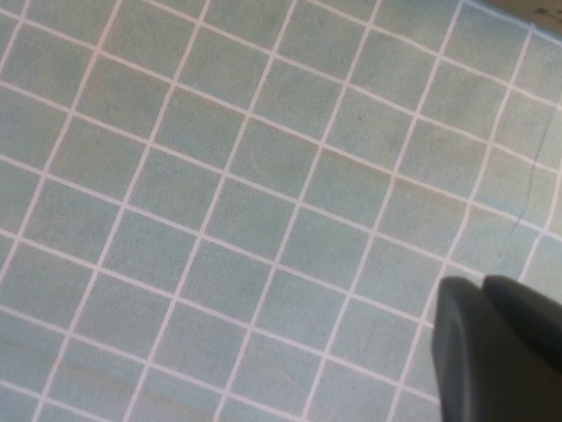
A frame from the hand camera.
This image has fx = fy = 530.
camera-nearest of the surface at 215,141 and the surface at 497,404:
surface at 497,404
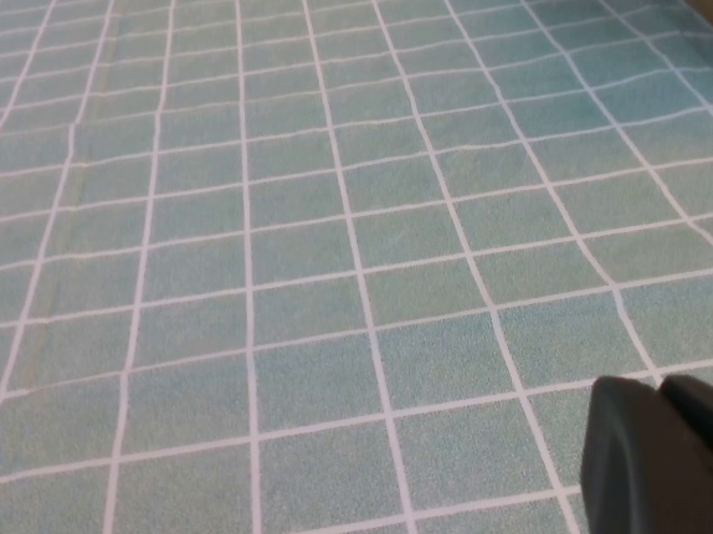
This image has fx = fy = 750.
camera-nearest of the surface at 687,430 and the surface at 13,477:
surface at 687,430
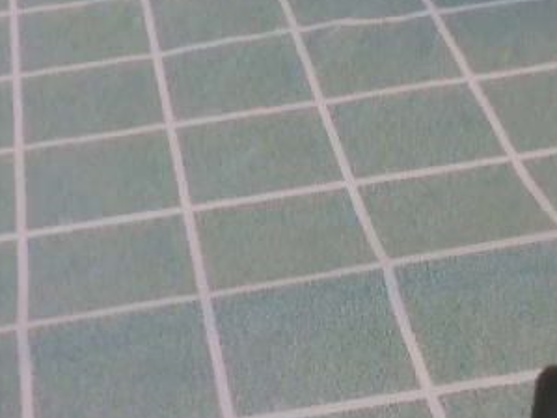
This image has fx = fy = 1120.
camera-nearest of the surface at 475,292 and the surface at 261,133:
surface at 475,292
